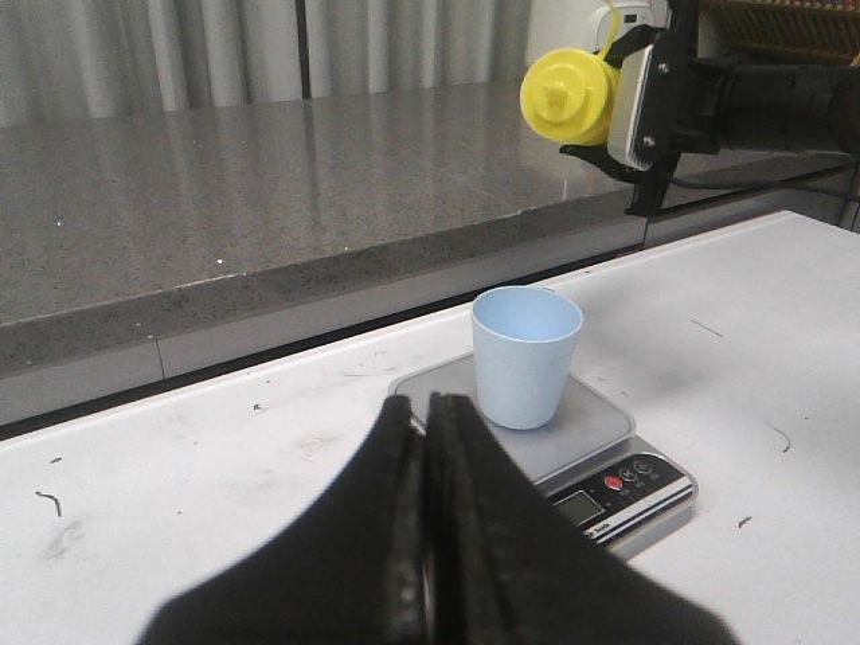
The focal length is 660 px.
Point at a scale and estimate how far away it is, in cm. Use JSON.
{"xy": [613, 484], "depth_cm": 44.8}
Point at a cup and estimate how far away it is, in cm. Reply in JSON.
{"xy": [527, 328], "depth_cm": 48.4}
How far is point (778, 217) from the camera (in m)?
0.97
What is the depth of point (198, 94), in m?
1.12
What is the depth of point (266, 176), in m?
0.79
